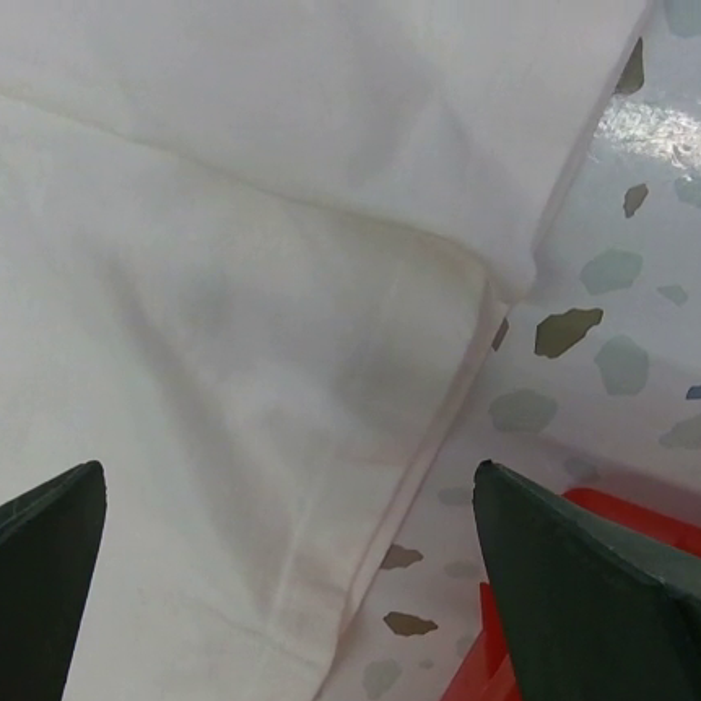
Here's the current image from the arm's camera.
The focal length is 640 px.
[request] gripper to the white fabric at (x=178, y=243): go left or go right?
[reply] The white fabric? left.
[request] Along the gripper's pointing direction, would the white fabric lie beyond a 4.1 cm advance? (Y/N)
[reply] Y
